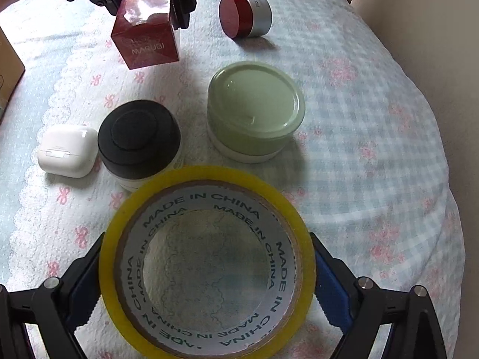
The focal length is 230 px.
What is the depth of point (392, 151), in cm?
16.8
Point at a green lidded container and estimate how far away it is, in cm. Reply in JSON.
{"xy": [254, 109], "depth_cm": 13.8}
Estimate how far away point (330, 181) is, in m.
0.156
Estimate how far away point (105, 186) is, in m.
0.153
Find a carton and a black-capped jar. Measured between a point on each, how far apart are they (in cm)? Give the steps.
Carton: at (148, 32), depth ≈ 11.5 cm
Black-capped jar: at (138, 138), depth ≈ 12.0 cm
Offset in the image plane ≈ 6.7 cm
Depth offset = 12.0 - 11.5 = 0.5 cm
Distance = sqrt(offset in the image plane^2 + depth offset^2) = sqrt(6.7^2 + 0.5^2) = 6.7 cm
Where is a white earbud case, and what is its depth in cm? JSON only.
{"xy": [69, 151], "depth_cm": 14.7}
